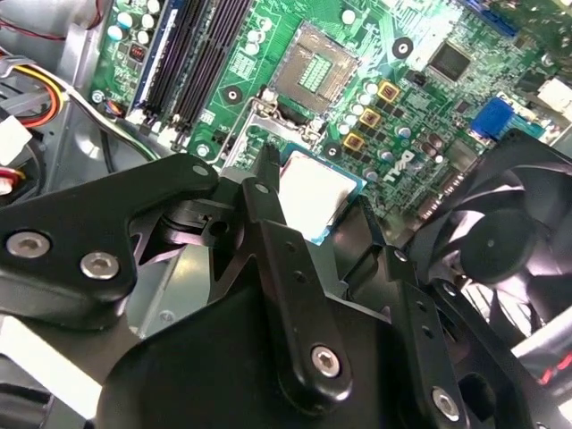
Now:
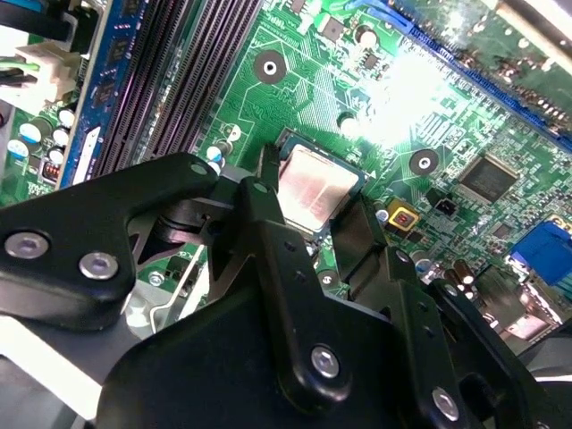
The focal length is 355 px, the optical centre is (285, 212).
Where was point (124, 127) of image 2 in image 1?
[191, 16]
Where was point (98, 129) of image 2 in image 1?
[177, 11]
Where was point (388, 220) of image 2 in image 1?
[377, 93]
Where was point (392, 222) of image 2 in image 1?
[380, 95]
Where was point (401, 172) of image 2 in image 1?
[387, 56]
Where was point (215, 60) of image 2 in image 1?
out of view
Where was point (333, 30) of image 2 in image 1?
out of view
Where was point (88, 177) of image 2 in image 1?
[164, 54]
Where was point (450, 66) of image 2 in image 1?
out of view
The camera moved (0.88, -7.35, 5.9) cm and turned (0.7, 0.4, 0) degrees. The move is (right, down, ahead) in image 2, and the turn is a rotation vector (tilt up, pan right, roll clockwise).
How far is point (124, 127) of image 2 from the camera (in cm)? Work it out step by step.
In image 1: (191, 16)
Lens distortion: small
Corrected for the turn = (191, 16) rotated by (-0.7, -0.4, 0) degrees = (189, 21)
Shift in y = 21 - 127 = -106 px
Pixels from centre = 21 - 212 = -191 px
Depth = (focal length * move down - pixels from centre * move ahead) / shift = (355 * (-7.35) - (-191) * 5.9) / (-106) = (-2609.25 - (-1126.9)) / (-106) = -1482.35 / (-106) = 14.0 cm
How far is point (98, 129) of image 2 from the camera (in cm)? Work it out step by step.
In image 1: (177, 11)
Lens distortion: small
Corrected for the turn = (177, 11) rotated by (-0.7, -0.4, 0) degrees = (175, 16)
Shift in y = 16 - 129 = -113 px
Pixels from centre = 16 - 212 = -196 px
Depth = (focal length * move down - pixels from centre * move ahead) / shift = (355 * (-7.35) - (-196) * 5.9) / (-113) = (-2609.25 - (-1156.4)) / (-113) = -1452.85 / (-113) = 12.9 cm
